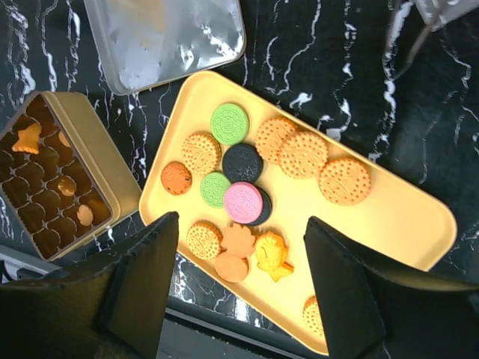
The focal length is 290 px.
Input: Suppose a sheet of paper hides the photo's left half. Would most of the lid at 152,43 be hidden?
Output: Yes.
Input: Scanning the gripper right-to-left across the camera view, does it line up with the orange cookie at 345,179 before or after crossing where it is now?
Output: Before.
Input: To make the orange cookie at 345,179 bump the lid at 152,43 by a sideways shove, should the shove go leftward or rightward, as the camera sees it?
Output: Leftward.
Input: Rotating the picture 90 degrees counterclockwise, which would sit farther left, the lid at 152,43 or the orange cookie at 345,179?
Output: The lid.
